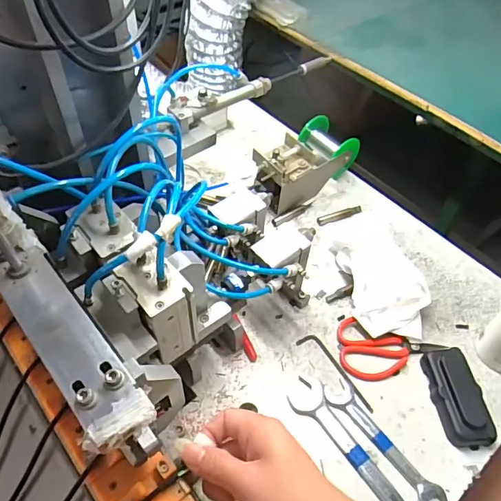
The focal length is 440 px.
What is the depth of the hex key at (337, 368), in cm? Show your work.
Edge pixels: (296, 341), (373, 410)
Physical size: about 12.1 cm
Size in pixels = sqrt((373 - 296)^2 + (410 - 341)^2) = 103 px
Depth = focal length * physical size / size in pixels = 440 * 12.1 / 103 = 51.7 cm
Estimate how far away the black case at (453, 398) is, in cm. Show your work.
Edge pixels: (439, 349), (476, 449)
Physical size: about 11.9 cm
Size in pixels = sqrt((476 - 439)^2 + (449 - 349)^2) = 107 px
Depth = focal length * physical size / size in pixels = 440 * 11.9 / 107 = 48.9 cm
